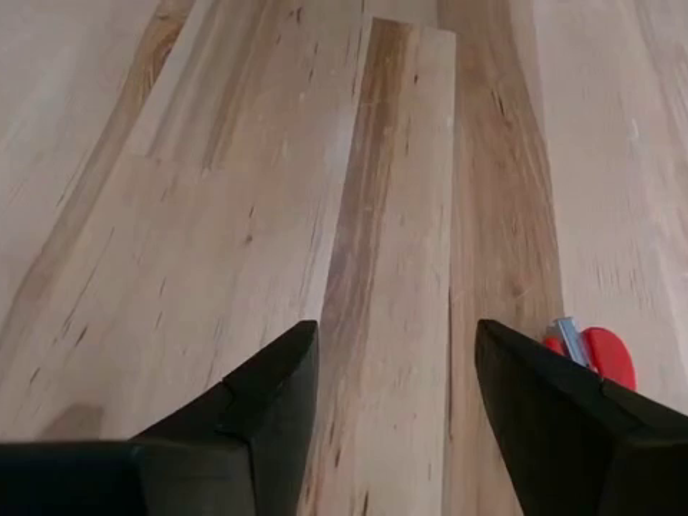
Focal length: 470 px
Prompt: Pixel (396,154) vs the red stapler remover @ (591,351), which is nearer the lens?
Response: red stapler remover @ (591,351)

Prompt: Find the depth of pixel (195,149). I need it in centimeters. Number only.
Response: 18.8

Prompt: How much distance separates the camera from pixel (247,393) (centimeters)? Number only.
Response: 7.1

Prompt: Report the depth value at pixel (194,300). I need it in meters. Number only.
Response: 0.157

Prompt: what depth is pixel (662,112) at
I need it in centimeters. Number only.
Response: 22.7

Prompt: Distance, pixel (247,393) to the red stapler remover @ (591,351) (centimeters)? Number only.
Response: 12.1

